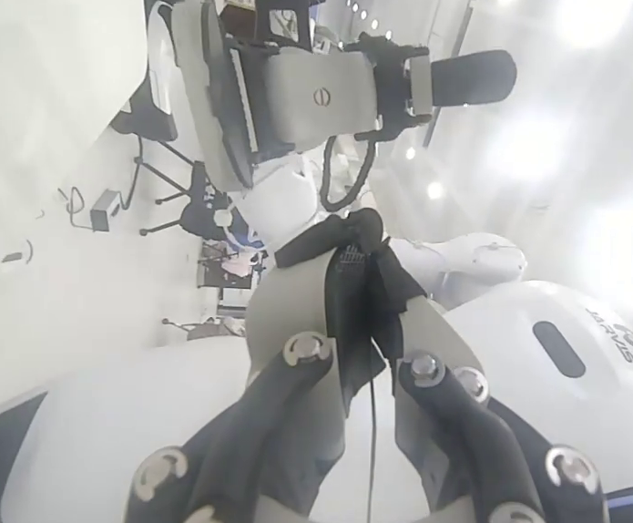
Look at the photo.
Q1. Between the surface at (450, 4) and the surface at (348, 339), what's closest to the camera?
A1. the surface at (348, 339)

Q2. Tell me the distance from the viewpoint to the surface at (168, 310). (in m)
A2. 3.67 meters

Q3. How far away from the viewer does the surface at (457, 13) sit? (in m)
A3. 5.39 meters

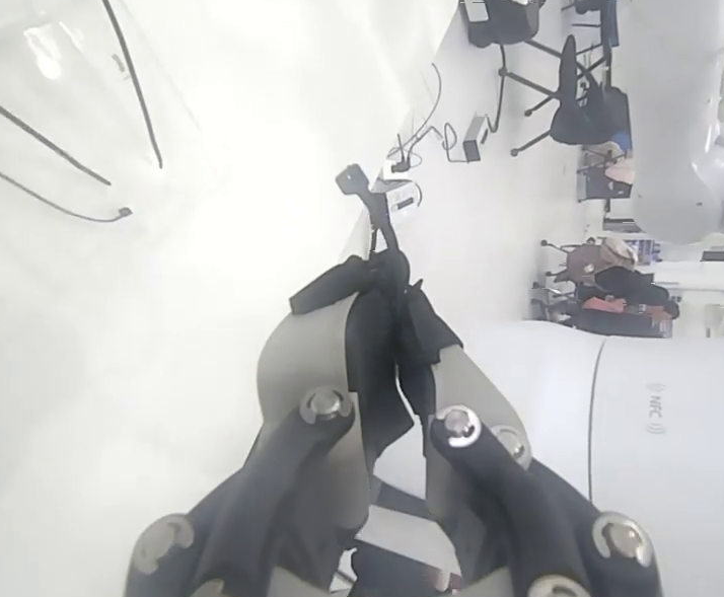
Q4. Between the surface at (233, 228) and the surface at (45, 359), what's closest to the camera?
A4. the surface at (45, 359)

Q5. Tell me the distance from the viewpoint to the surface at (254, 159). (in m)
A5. 0.32 meters

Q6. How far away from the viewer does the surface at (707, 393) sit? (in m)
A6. 0.28 meters

